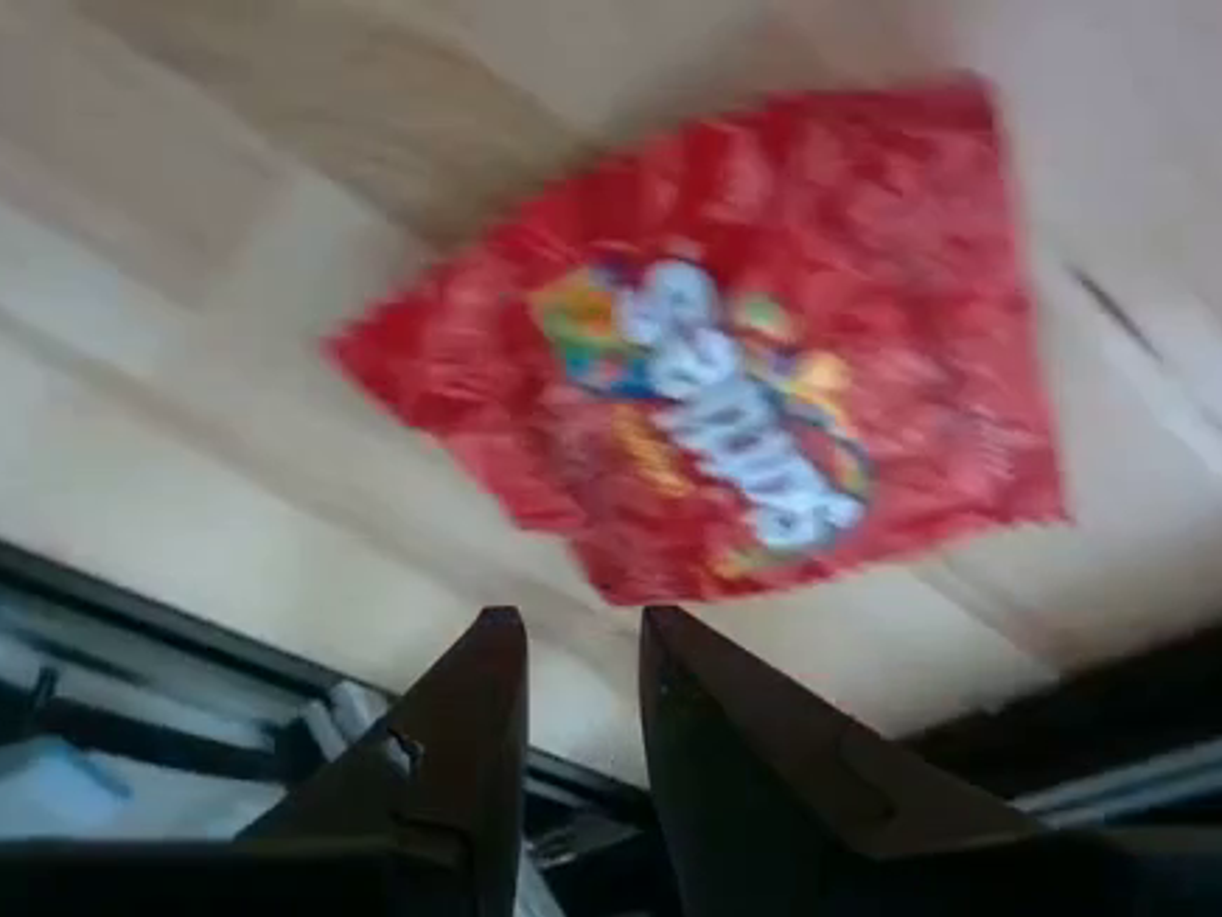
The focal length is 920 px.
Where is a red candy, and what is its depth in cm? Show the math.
Position in the image: (718, 365)
Edges: (433, 431), (1022, 281)
Apparent size = √((1022 − 433)² + (431 − 281)²) = 608 px
Physical size ≈ 7.3 cm
Depth = focal length × physical size / apparent size = 920 × 7.3 / 608 = 11.0 cm
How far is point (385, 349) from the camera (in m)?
0.117
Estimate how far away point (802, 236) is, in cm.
10.0
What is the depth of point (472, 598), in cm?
17.7
